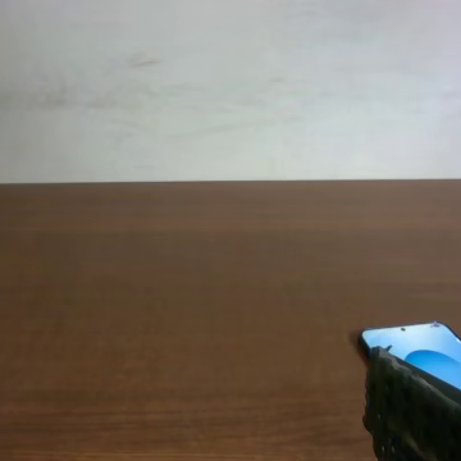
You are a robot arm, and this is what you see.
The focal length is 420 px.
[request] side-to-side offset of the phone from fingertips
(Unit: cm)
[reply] 19.5 cm to the right, approximately.
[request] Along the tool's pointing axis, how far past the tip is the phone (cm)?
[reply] 17.9 cm along the approach axis.
